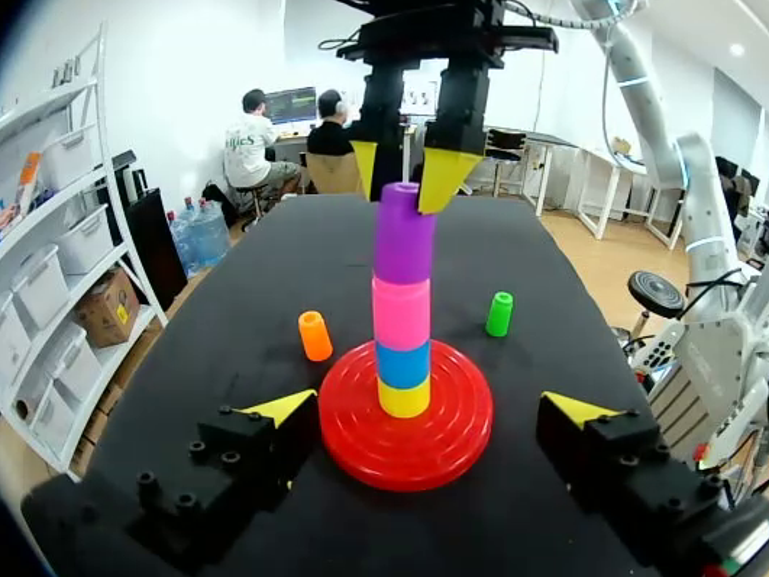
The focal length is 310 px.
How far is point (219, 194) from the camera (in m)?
2.06
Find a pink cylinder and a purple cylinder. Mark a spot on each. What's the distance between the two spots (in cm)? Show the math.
Pink cylinder: at (400, 306), depth ≈ 18.9 cm
Purple cylinder: at (403, 231), depth ≈ 16.6 cm
Offset across the image ≈ 4.3 cm
Depth offset = 18.9 - 16.6 = 2.3 cm
Total distance = sqrt(offset across the image^2 + depth offset^2) = sqrt(4.3^2 + 2.3^2) = 4.9 cm
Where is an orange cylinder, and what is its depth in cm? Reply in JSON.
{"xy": [316, 339], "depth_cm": 31.6}
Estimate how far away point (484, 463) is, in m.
0.24
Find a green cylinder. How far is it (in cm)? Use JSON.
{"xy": [503, 303], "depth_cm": 35.0}
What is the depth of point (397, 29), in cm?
11.7
